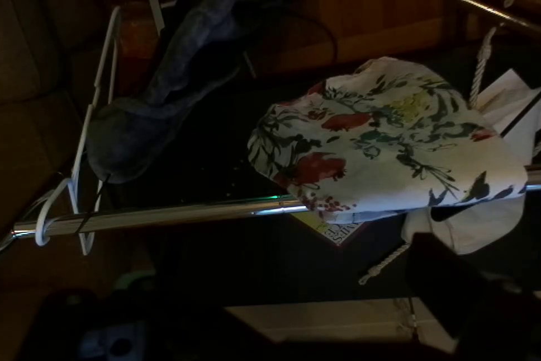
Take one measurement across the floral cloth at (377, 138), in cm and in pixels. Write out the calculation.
True span ~ 25.9 cm
Edge pixels: (247, 159), (485, 121)
Apparent span = sqrt((485 - 247)**2 + (159 - 121)**2) = 241 px
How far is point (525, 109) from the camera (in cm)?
68.4
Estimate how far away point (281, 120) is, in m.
0.48
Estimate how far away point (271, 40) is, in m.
1.13
